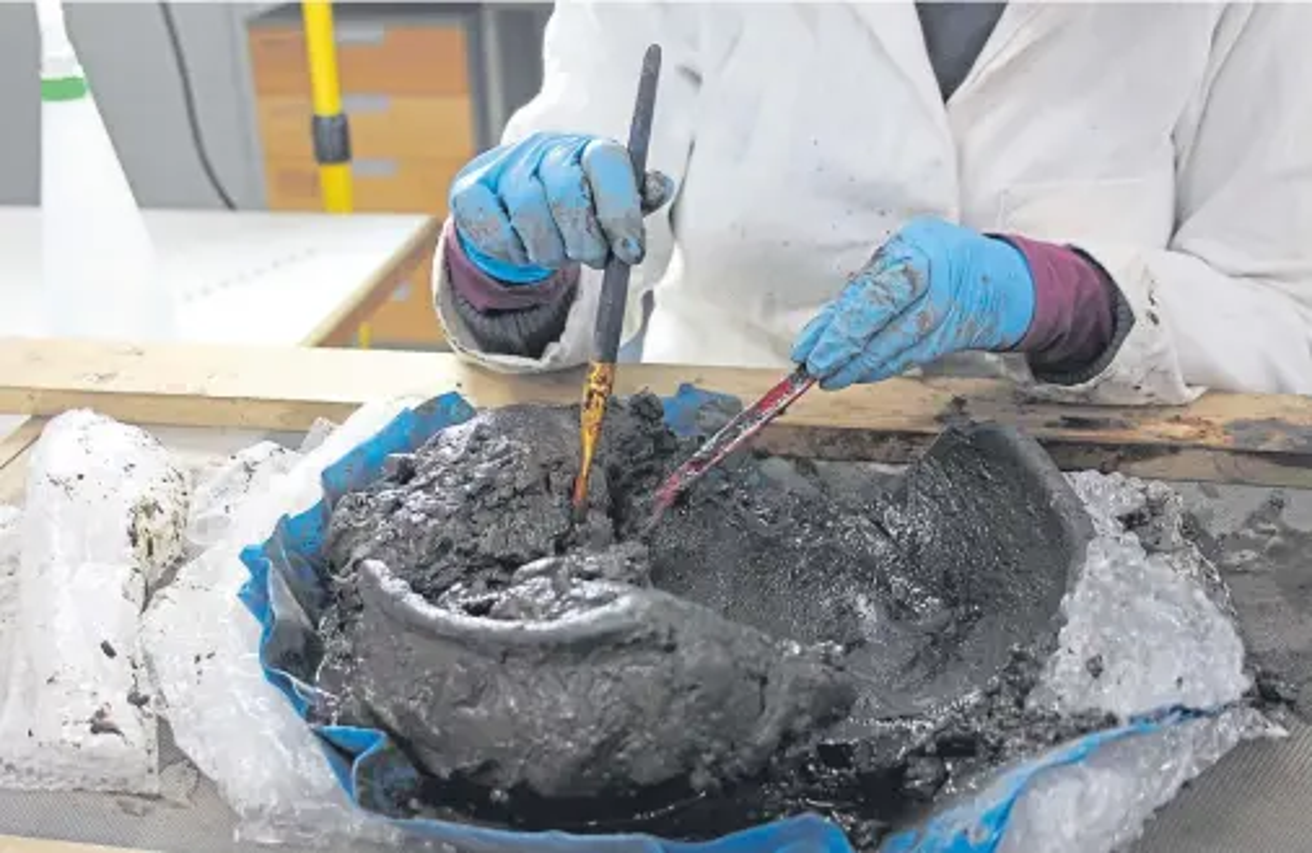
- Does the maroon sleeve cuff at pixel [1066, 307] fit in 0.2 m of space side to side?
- Yes.
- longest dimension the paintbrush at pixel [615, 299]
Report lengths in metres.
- Around 0.235 m.
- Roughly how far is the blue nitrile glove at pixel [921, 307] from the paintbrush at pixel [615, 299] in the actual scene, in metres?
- Around 0.158 m.
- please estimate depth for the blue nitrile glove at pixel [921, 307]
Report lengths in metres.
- Around 1.033 m.
